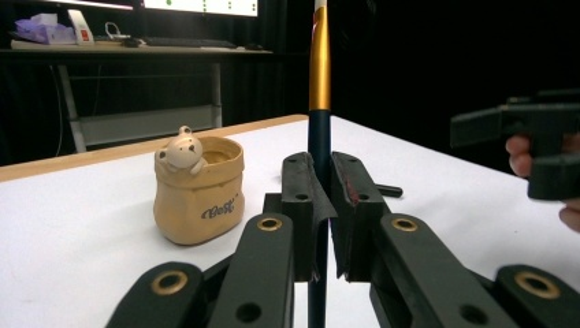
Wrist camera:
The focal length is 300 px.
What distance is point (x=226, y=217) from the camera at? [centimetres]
27.3 cm or so.
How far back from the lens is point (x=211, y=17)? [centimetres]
Around 171.7 cm.
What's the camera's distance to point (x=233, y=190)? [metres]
Looks like 0.270 m.
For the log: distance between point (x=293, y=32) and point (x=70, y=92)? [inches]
About 42.5 in, straight-line.
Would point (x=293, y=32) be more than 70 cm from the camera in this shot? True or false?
True
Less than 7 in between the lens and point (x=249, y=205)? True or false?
False
